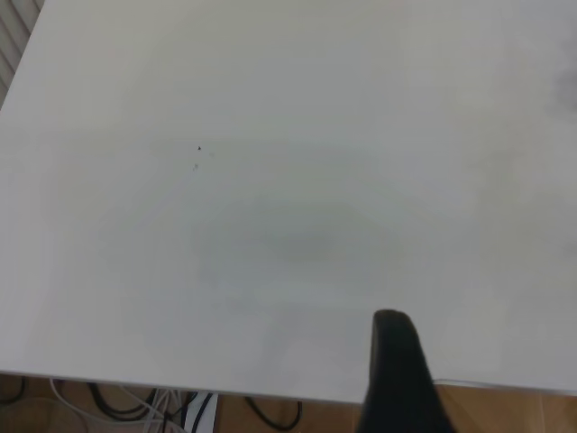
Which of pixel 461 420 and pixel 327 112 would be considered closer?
pixel 327 112

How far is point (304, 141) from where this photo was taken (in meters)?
0.58

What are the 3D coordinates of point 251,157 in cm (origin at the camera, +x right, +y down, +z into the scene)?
(-4.5, -6.8, 57.0)

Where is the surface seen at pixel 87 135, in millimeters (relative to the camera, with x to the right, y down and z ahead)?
(-218, -92, 588)

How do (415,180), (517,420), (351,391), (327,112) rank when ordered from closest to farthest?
(351,391), (415,180), (327,112), (517,420)

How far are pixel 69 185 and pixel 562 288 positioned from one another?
1.578ft

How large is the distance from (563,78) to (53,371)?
58.4 cm

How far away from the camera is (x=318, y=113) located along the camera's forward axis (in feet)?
1.94

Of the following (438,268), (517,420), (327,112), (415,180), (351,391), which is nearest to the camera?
(351,391)

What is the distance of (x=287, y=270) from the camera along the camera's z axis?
1.693 ft

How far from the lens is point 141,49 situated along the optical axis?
637 mm

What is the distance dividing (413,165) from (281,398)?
0.26 meters

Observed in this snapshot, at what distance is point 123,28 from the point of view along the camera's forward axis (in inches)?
25.61

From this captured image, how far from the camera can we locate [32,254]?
1.746ft

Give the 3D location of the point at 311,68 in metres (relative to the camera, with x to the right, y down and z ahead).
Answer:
(0.019, -0.173, 0.616)

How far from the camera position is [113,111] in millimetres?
600

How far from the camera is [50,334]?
1.635 ft

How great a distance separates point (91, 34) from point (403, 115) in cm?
37.2

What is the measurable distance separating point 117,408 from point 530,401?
1.08 m

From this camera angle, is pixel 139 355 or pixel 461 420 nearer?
pixel 139 355

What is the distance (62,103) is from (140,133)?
0.324 ft

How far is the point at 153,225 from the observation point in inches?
21.28

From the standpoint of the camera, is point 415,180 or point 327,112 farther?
point 327,112
